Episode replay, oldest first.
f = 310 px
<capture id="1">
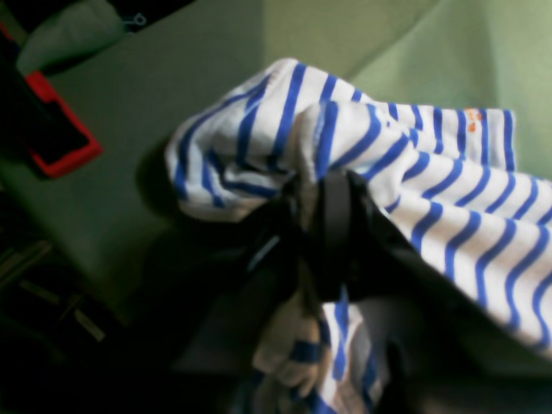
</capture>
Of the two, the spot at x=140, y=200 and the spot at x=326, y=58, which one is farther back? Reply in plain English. The spot at x=326, y=58 is further away.
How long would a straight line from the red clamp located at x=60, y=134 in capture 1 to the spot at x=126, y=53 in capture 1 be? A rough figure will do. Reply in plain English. About 0.06m.
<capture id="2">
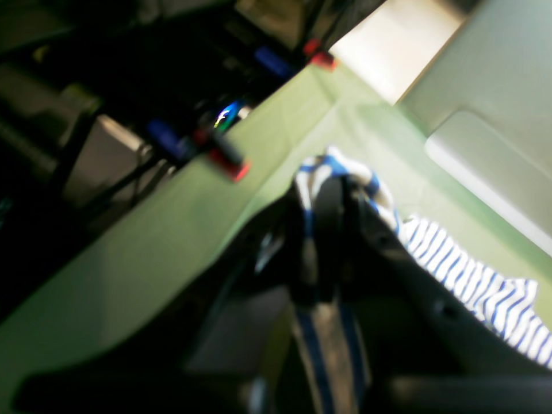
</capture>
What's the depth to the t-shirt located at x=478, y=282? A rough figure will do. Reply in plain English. About 0.48m.
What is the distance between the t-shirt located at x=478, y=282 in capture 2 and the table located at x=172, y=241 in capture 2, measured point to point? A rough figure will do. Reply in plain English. 0.48m or so.
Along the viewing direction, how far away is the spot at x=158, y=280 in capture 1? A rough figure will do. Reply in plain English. About 0.17m.
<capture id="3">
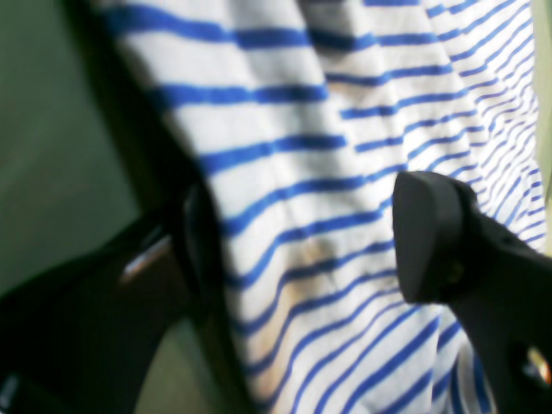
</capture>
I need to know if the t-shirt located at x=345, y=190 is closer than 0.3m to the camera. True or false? True.
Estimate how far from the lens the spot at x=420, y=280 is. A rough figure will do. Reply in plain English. It's about 0.08m away.
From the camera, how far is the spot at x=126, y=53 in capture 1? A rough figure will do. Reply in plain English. Approximately 0.19m.
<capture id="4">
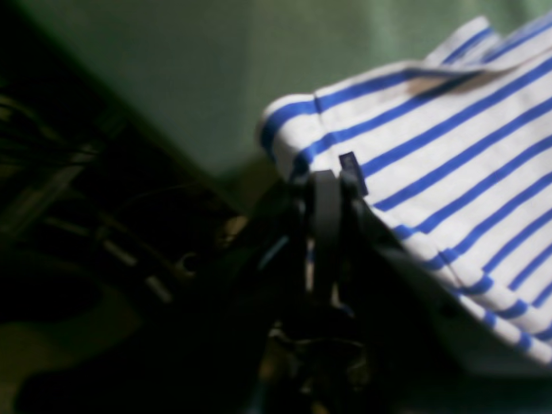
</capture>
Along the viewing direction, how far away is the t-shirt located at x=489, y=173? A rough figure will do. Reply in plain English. 0.16m from the camera.
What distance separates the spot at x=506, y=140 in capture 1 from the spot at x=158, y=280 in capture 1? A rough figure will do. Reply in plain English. Roughly 0.24m.
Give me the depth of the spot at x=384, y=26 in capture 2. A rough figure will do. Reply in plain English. It's roughly 0.83m from the lens.
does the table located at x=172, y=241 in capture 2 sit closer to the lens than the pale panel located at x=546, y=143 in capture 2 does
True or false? True.
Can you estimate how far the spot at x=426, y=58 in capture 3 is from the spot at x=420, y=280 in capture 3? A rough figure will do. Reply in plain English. Close to 0.13m.
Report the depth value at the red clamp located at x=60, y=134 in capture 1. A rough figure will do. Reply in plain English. 0.17m from the camera.
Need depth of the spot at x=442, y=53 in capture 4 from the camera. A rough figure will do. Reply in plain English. About 0.17m from the camera.
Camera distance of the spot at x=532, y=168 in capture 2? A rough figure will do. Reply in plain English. I'd estimate 0.58m.
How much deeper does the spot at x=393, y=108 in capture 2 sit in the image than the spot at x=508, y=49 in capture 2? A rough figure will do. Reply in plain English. Depth difference is 0.18m.
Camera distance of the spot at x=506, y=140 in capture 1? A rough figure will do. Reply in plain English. It's about 0.20m away.
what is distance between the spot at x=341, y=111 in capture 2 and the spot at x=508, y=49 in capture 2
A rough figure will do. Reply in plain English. Straight line: 0.31m.
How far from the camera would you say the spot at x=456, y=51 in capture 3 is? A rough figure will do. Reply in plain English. It's roughly 0.20m from the lens.
